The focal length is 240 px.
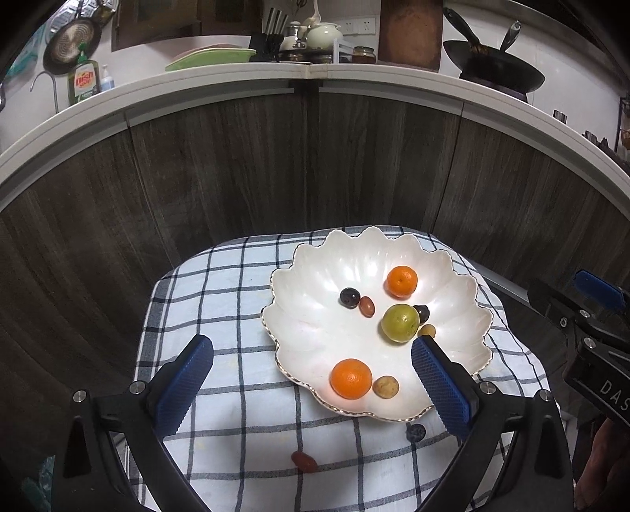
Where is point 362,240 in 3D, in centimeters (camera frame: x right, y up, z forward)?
(7.8, 4.3, 36.8)

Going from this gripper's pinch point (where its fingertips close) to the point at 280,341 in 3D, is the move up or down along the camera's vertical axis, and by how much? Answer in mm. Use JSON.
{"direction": "down", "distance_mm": 43}

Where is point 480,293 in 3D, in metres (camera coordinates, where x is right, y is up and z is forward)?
(0.293, -0.044, 0.346)

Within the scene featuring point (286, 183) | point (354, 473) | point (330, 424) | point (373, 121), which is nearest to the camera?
point (354, 473)

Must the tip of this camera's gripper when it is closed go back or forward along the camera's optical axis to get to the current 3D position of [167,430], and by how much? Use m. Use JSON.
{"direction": "back", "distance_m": 0.073}

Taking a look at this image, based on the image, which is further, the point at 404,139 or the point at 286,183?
the point at 286,183

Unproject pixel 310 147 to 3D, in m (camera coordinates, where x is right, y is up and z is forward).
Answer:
(-0.003, 0.333, 0.608)

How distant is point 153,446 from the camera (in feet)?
0.132

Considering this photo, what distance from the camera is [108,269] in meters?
0.323

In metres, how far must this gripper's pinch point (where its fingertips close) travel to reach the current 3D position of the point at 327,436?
0.167

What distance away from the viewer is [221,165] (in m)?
0.442

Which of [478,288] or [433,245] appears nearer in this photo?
[478,288]

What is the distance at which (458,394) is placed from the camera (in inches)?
2.50

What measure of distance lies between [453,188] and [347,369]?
0.430 metres

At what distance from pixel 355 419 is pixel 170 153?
0.486 metres

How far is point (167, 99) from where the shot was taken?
0.277 metres

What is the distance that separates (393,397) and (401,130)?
0.493 m

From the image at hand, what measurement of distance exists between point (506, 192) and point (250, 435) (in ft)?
1.912

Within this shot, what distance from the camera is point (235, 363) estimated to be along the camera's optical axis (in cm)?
27.4

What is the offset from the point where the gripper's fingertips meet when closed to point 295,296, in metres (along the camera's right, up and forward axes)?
(-0.021, -0.002, 0.188)

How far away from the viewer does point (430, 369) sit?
0.284 ft

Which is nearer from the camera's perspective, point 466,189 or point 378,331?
point 378,331

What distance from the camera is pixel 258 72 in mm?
361

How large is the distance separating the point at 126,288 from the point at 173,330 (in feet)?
0.593

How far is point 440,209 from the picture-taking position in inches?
18.84

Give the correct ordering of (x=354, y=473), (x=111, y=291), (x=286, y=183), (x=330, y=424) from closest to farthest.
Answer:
(x=354, y=473) → (x=330, y=424) → (x=111, y=291) → (x=286, y=183)

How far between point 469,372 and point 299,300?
9.18 inches
